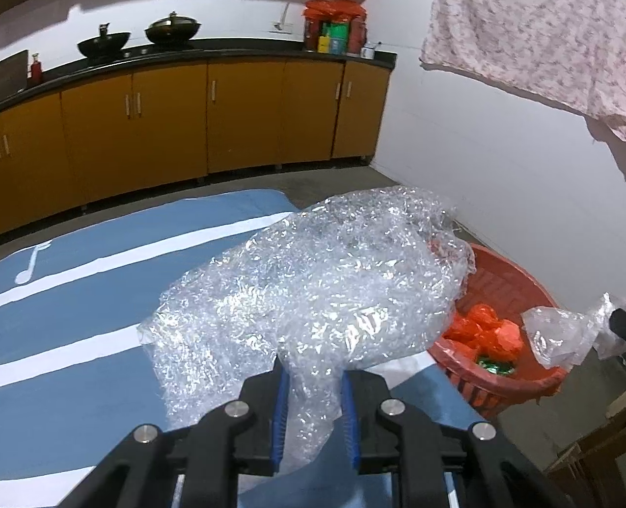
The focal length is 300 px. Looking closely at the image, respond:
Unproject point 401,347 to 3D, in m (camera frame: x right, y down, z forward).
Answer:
(0.034, 0.035, 0.107)

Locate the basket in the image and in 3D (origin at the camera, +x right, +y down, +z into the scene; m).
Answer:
(508,385), at (0.195, 0.126, 0.233)

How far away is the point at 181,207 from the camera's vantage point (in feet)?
1.415

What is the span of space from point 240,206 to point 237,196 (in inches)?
1.43

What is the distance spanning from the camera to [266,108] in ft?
4.920

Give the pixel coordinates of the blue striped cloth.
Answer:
(46, 350)

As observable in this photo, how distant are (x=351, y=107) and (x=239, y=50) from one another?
0.791 metres

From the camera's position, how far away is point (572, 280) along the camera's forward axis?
101.2 cm

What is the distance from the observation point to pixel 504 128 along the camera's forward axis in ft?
3.818

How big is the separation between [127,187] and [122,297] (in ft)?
4.529

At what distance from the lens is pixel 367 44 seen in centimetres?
174.6

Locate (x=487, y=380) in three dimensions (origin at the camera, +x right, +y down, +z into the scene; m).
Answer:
(0.172, 0.121, 0.241)

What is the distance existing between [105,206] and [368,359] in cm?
173.7

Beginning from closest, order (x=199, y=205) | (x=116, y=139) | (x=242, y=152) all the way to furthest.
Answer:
(x=199, y=205) < (x=116, y=139) < (x=242, y=152)

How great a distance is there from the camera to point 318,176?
6.037 feet

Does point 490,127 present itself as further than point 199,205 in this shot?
Yes

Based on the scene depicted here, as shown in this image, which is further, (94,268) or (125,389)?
(94,268)

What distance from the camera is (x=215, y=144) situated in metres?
1.488

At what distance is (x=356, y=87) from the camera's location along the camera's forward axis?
1.657 metres
